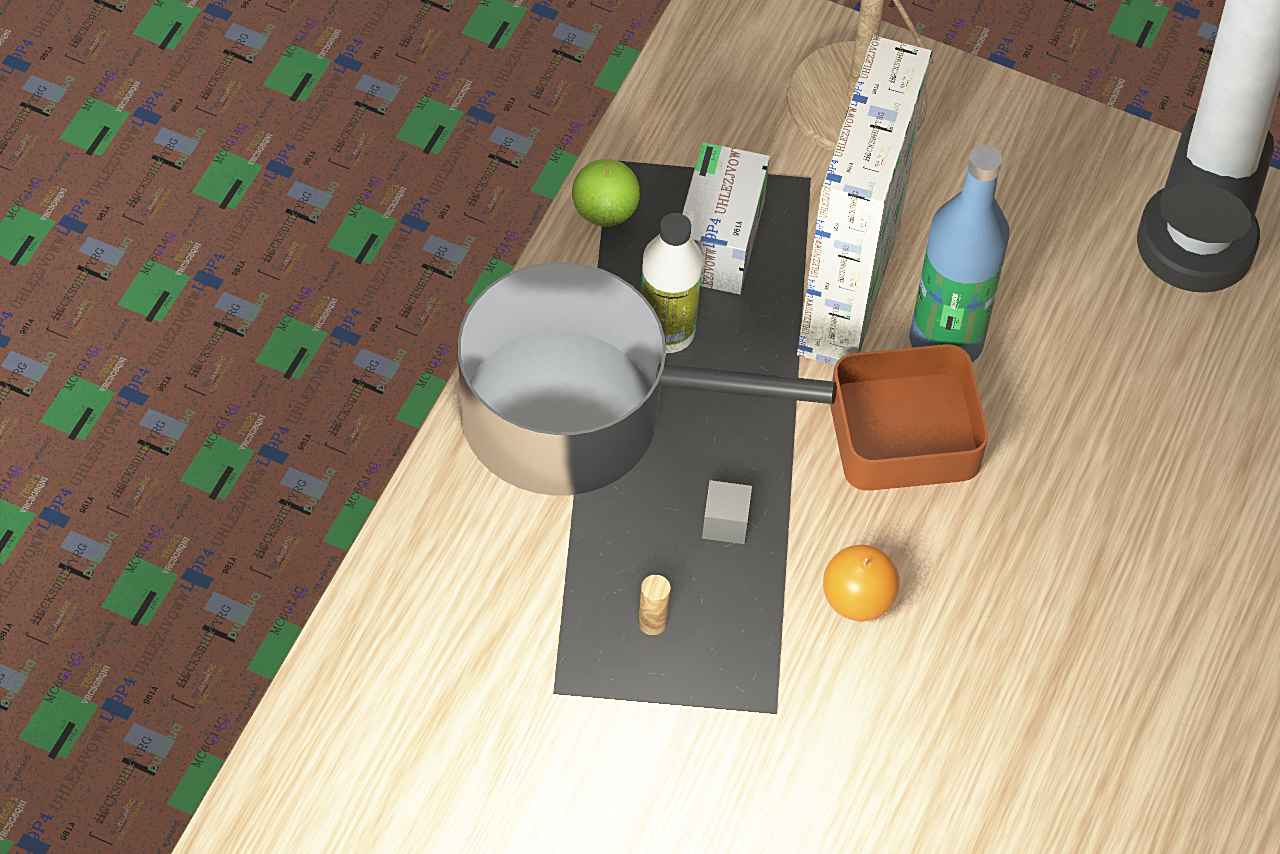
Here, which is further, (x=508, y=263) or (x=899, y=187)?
(x=508, y=263)

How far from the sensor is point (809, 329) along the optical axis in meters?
3.341

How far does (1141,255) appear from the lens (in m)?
3.465

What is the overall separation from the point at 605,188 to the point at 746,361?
22.7cm

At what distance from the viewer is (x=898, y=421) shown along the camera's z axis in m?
3.346

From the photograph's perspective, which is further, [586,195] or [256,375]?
[256,375]

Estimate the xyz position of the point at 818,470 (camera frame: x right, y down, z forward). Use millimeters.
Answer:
(175, 43, 3315)

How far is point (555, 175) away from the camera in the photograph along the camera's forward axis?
430.2 centimetres

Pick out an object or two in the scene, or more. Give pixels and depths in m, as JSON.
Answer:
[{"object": "cylinder", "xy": [654, 604], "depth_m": 3.155}]

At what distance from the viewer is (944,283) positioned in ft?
10.731

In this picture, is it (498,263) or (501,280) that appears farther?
(498,263)

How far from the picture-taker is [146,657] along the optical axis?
390.4 centimetres

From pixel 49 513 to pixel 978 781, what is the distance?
135.1 cm

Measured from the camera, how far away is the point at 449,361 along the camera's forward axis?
414.3cm

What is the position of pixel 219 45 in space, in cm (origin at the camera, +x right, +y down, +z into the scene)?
(-54.7, -49.6, 439.1)

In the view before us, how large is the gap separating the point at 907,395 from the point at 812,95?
0.376 meters

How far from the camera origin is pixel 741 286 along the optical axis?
3409 millimetres

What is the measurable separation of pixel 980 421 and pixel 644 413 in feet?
1.103
